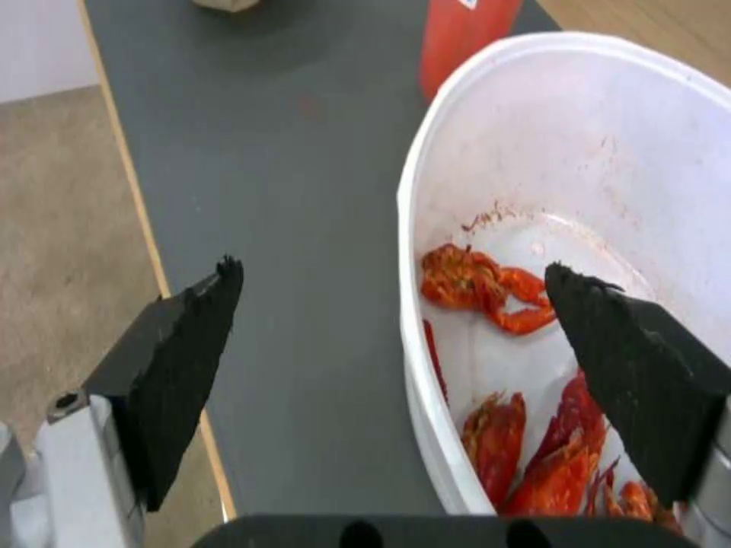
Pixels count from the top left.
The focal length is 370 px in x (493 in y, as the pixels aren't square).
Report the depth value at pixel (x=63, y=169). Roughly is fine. 111 centimeters
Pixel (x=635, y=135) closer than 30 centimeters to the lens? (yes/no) Yes
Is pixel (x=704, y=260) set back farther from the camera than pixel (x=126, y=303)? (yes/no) No
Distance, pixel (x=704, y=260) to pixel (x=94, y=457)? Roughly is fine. 29 centimeters
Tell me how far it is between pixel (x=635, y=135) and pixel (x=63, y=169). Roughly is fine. 141 centimeters
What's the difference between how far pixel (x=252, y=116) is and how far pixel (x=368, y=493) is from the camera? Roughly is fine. 8 centimeters
